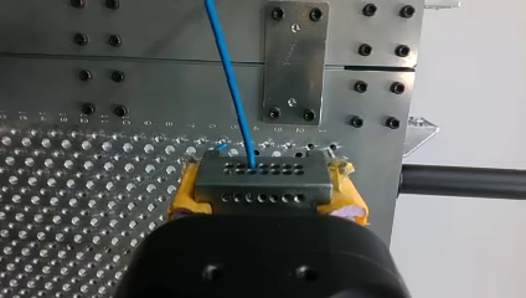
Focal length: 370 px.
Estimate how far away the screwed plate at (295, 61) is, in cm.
32.8
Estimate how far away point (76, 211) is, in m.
0.381
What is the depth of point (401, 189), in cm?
38.1
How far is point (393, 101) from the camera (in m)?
0.338
